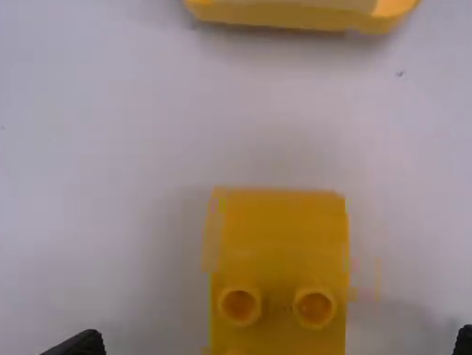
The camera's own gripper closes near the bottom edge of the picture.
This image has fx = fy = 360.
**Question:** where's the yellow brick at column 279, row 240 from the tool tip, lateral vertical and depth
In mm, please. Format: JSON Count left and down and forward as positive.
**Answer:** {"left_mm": 0, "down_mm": -32, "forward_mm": 1}

